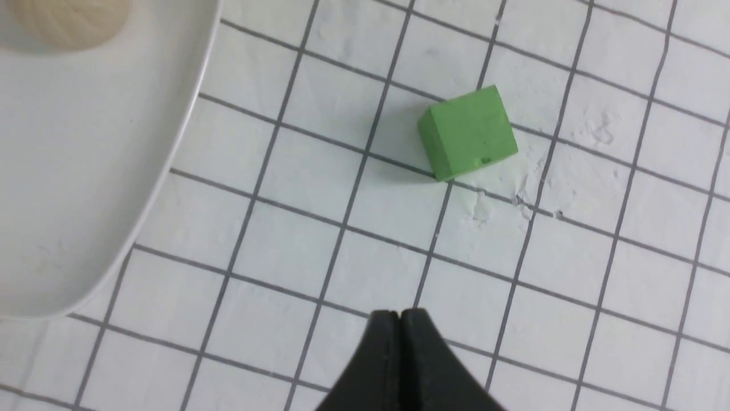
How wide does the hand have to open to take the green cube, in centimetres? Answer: 4.4 cm
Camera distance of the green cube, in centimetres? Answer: 24.8 cm
